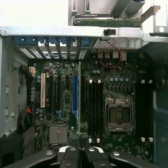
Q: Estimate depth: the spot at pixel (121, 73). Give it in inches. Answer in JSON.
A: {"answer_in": 15.2}
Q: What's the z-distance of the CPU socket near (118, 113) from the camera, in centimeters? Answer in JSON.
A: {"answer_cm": 37.6}
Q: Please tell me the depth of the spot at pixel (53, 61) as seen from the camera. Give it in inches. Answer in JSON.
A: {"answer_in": 14.5}
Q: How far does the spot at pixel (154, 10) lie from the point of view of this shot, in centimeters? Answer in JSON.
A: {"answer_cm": 29.1}
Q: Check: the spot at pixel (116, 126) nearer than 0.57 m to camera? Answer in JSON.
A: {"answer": true}
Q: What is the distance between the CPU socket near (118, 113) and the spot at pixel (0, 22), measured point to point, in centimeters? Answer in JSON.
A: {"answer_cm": 40.6}
